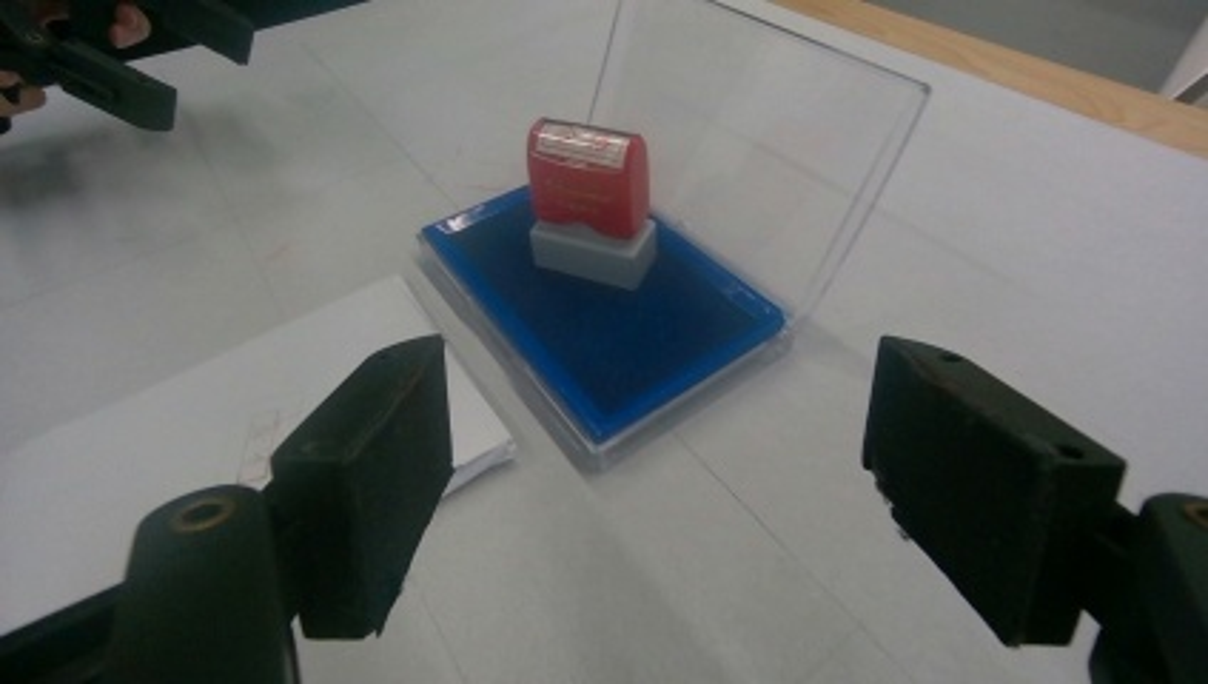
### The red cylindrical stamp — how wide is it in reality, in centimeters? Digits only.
4.2

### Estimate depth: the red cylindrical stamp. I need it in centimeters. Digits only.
20.3

